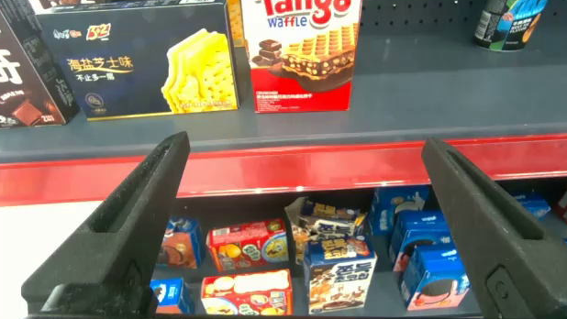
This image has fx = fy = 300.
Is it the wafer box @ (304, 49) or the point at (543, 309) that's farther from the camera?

The wafer box @ (304, 49).

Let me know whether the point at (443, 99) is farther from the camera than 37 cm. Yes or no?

No.

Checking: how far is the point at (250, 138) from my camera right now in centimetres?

25.0 cm.

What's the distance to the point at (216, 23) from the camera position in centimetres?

24.2 cm.

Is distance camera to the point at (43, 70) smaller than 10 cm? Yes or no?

No.

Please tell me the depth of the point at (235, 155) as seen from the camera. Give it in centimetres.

24.5 cm.

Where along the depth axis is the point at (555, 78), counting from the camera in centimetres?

32.4 cm.

